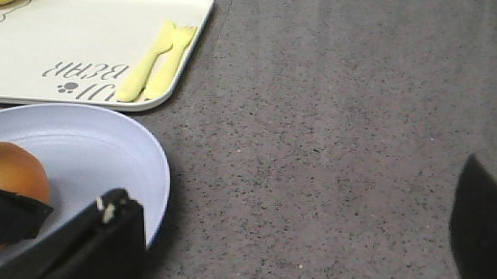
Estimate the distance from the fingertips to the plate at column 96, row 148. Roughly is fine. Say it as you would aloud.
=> three hundred twenty millimetres
